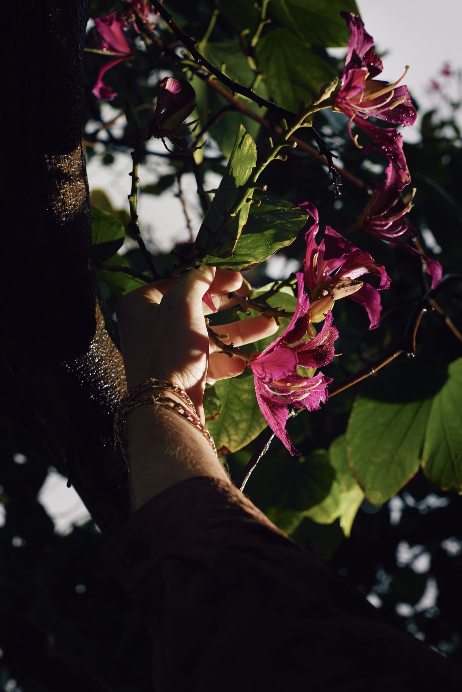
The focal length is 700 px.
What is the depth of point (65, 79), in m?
0.471
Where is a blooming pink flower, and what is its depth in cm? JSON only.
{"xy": [286, 365], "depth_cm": 50.4}
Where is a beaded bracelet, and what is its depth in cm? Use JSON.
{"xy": [162, 402], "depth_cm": 46.9}
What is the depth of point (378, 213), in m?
0.585
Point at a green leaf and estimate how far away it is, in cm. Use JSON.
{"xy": [225, 198], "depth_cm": 52.9}
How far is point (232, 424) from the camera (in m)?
0.684
